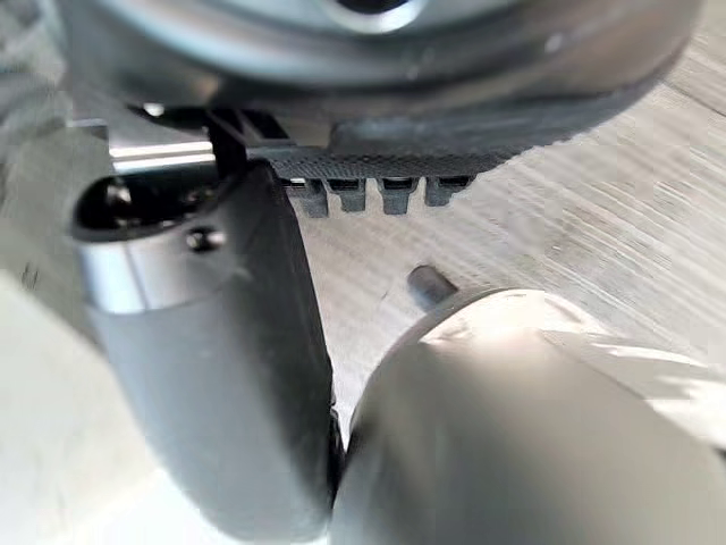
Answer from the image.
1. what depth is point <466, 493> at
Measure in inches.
Point <466, 493> sits about 3.3 in away.
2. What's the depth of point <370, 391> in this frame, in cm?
Approximately 11.3 cm.
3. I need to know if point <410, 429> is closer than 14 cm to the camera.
Yes
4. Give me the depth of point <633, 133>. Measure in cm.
Maybe 59.1 cm.
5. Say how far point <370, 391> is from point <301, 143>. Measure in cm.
Roughly 8.1 cm.
